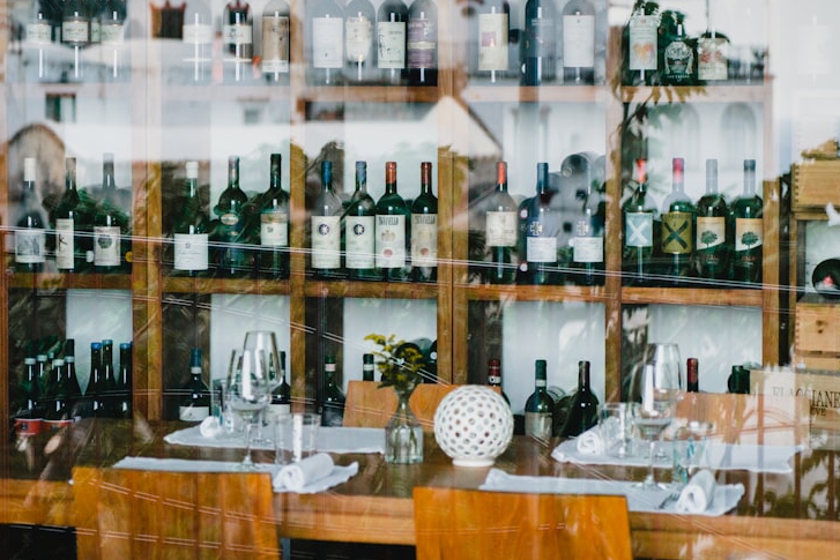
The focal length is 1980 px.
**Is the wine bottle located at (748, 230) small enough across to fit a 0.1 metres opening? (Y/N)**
Y

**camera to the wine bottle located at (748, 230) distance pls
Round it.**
About 4.2 metres.

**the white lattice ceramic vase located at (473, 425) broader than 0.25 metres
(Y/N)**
N

